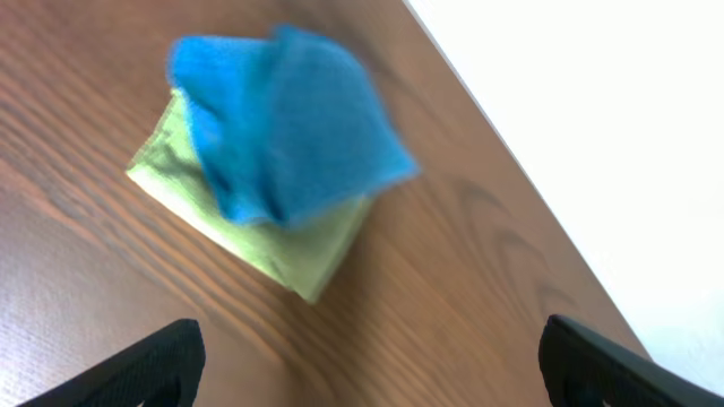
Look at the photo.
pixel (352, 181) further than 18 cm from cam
yes
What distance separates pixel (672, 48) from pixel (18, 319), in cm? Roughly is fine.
53 cm
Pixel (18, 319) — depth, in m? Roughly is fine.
0.21 m
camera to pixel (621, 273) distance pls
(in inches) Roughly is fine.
23 in
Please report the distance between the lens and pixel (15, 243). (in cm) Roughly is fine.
21 cm
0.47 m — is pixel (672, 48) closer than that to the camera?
yes
